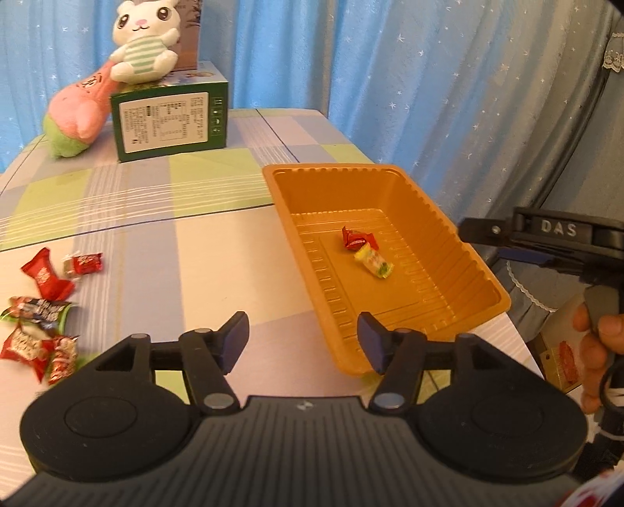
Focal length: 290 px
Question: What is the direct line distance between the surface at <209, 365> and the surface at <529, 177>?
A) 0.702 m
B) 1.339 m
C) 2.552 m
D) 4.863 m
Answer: B) 1.339 m

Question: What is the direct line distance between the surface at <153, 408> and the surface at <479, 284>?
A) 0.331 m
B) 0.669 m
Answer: A) 0.331 m

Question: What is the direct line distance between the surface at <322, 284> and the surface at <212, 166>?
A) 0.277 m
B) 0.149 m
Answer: A) 0.277 m

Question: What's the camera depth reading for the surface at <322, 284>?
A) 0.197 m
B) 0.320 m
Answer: B) 0.320 m

